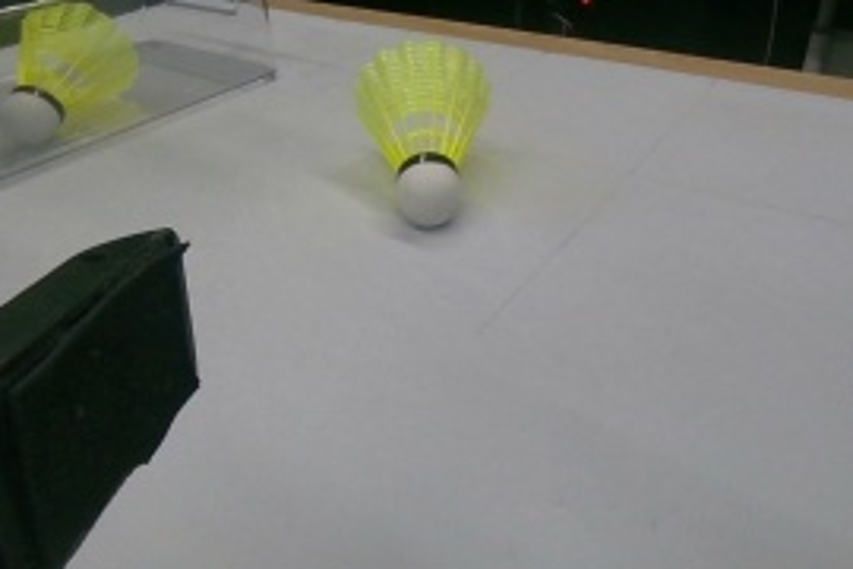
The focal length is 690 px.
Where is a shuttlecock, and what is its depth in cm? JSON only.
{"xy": [421, 90], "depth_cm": 29.7}
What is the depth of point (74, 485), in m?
0.06
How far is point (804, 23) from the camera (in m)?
1.47
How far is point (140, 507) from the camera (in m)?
0.17
